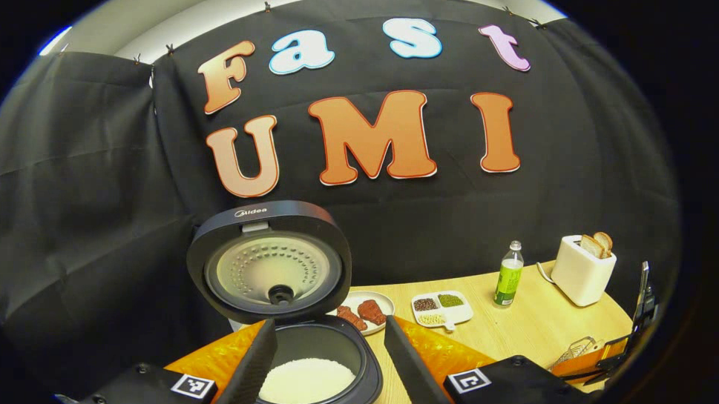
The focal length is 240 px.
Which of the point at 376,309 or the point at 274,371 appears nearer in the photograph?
the point at 274,371

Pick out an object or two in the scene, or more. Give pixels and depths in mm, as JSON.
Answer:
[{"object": "rice cooker", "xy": [292, 308], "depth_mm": 352}]

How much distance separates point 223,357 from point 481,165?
2.468 feet

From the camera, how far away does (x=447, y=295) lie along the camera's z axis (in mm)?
603

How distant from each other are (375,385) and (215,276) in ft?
0.91

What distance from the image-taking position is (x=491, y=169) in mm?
647

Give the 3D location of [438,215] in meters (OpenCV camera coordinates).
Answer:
(0.242, 0.042, 0.700)

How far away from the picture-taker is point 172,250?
0.70m

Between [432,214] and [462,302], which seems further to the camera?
[432,214]

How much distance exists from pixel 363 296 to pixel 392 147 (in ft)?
1.64

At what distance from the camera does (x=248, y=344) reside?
0.09 metres

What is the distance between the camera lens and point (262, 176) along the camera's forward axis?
2.495ft

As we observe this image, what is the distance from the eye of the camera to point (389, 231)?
0.73 m

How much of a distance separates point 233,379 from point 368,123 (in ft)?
2.27

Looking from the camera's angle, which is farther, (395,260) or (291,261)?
(395,260)

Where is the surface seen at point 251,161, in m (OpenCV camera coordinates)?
(-0.369, -0.167, 0.760)

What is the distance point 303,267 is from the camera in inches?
12.46

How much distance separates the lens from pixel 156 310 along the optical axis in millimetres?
533
